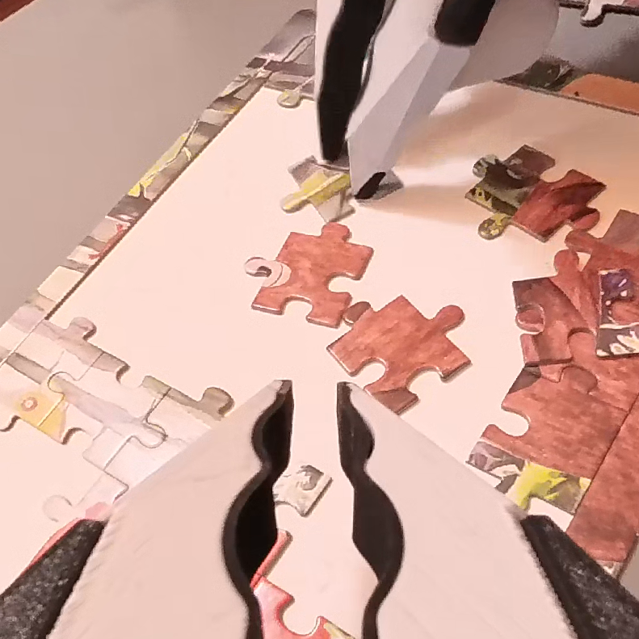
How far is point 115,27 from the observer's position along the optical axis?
0.348 meters

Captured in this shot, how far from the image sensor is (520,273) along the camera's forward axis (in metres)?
0.214

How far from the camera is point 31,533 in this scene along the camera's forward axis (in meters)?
0.187

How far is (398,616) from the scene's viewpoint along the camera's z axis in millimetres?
73

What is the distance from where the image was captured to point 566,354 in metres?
0.193

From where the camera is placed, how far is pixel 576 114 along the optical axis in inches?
9.98

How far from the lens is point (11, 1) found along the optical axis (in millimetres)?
384

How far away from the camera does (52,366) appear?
0.740 ft
